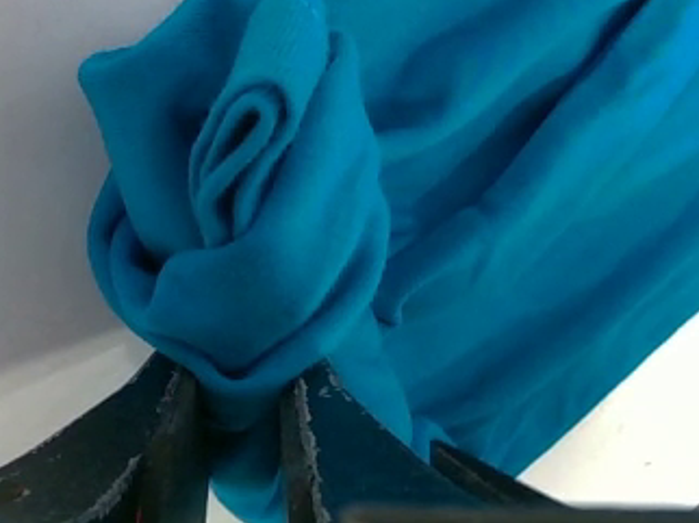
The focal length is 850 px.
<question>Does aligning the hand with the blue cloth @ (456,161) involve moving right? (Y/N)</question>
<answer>Y</answer>
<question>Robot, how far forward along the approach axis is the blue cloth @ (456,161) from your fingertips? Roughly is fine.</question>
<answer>Along the tool axis, the blue cloth @ (456,161) sits beyond the tool tip by 0.04 m.</answer>
